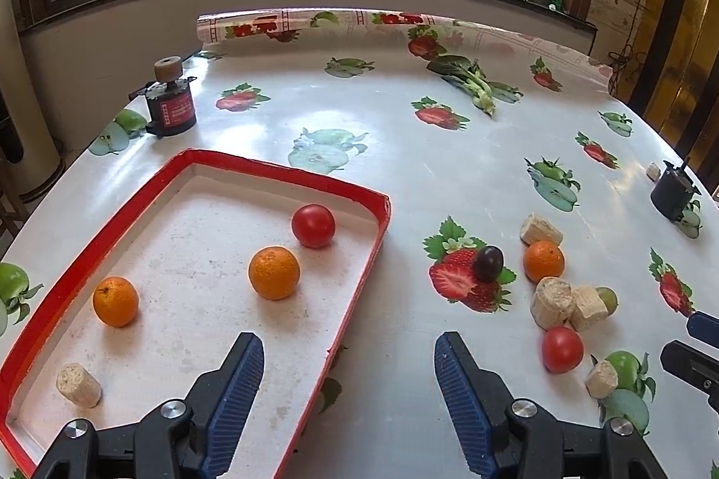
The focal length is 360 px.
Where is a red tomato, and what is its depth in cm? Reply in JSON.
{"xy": [313, 221], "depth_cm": 25.6}
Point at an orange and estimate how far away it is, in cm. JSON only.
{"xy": [274, 271], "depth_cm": 22.1}
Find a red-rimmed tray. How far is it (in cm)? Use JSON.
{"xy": [210, 206], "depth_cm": 29.8}
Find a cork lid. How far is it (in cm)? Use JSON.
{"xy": [169, 68], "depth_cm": 32.7}
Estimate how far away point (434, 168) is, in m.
0.35
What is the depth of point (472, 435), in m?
0.08
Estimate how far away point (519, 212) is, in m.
0.32
